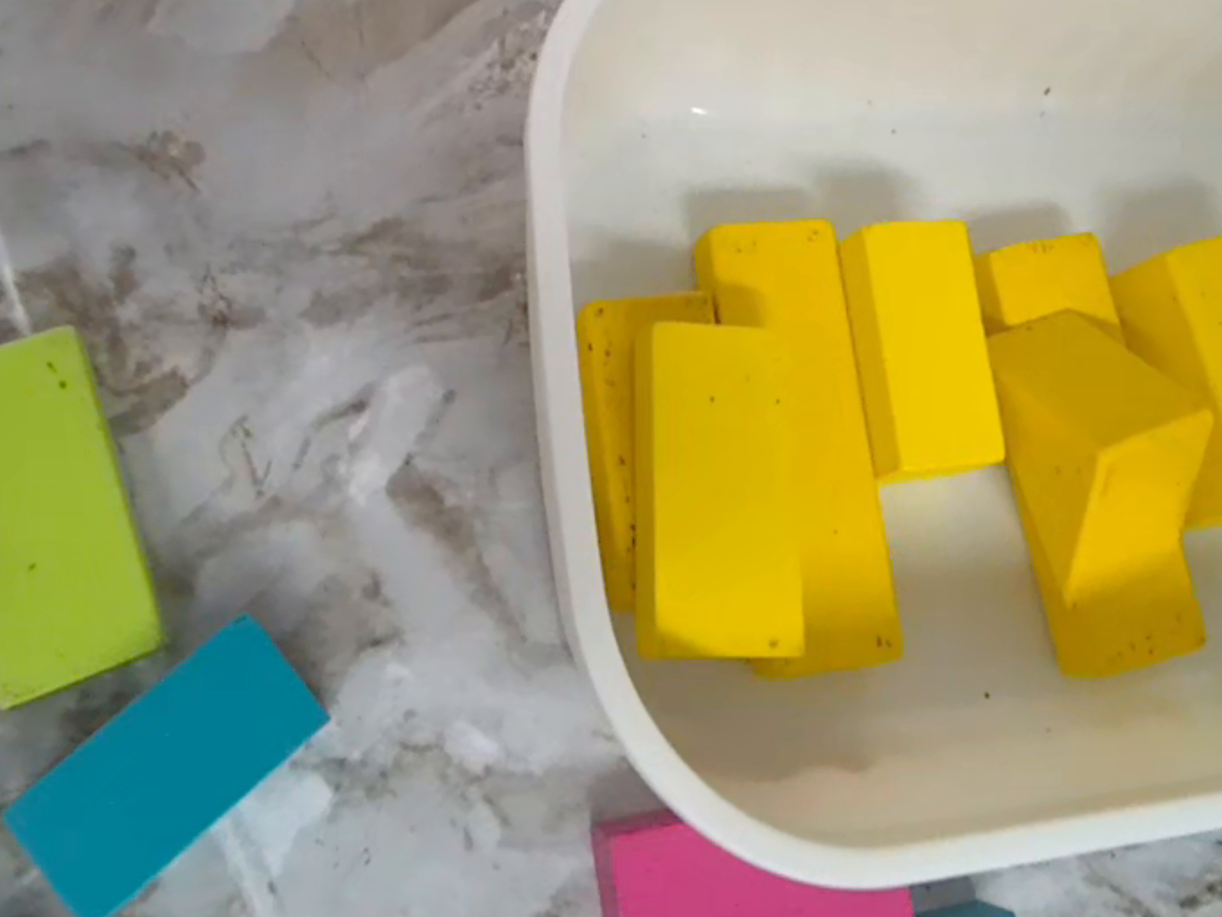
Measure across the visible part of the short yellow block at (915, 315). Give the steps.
Physical size ~ 4.9 cm
Opposite edges: (900, 224), (942, 476)
Apparent size = sqrt((942 - 900)**2 + (476 - 224)**2) = 255 px
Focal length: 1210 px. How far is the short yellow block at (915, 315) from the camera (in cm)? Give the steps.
Depth = focal length * physical size / apparent size = 1210 * 4.9 / 255 = 23.3 cm
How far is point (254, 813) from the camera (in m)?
0.228
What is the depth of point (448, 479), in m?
0.249
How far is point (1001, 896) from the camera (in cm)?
25.8
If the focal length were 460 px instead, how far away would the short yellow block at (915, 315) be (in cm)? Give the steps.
Depth = focal length * physical size / apparent size = 460 * 4.9 / 255 = 8.8 cm
